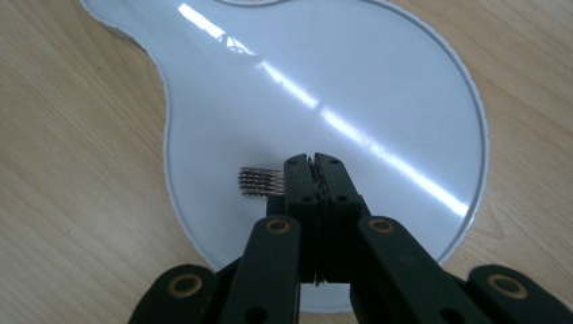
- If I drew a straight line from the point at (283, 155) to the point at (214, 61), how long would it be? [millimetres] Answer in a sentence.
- The distance is about 64mm.
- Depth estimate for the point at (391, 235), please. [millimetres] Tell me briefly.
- 68mm, roughly.
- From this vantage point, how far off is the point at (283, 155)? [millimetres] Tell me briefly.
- Depth: 159mm.
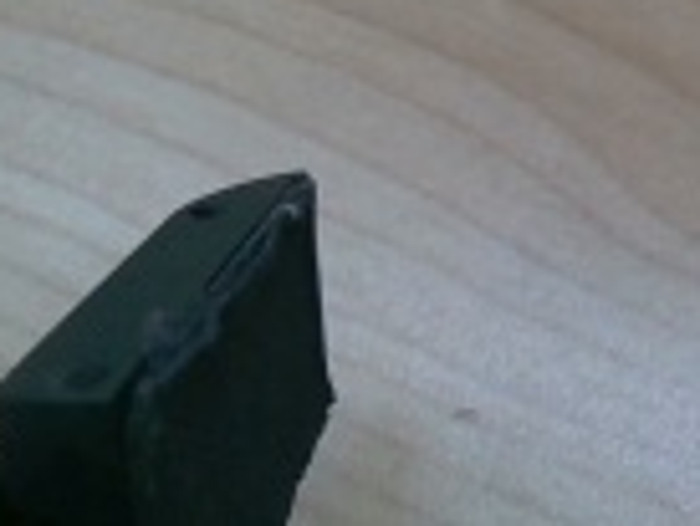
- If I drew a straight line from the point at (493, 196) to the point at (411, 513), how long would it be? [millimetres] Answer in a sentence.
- The distance is about 38mm.
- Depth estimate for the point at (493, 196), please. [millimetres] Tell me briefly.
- 133mm, roughly.
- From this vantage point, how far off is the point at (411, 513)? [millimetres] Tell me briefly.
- Depth: 120mm.
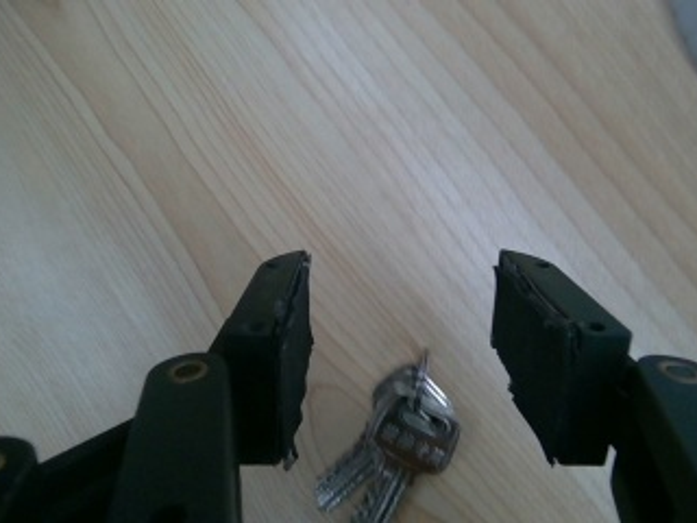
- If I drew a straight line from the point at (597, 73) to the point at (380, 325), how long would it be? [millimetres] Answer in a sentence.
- The distance is about 117mm.
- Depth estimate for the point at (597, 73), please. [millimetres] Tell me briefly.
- 162mm, roughly.
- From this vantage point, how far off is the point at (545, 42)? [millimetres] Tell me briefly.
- Depth: 165mm.
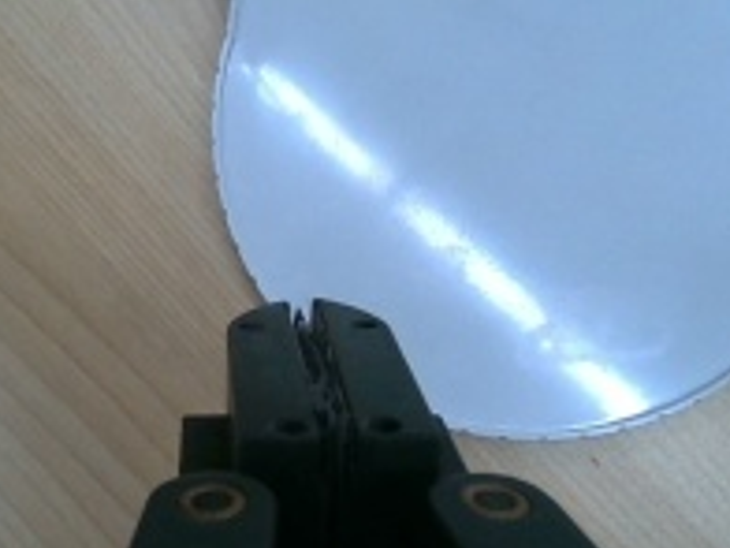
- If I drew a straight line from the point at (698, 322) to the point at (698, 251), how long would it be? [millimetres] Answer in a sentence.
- The distance is about 19mm.
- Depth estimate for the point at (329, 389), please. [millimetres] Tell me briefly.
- 94mm, roughly.
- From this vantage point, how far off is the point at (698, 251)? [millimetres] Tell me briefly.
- Depth: 229mm.
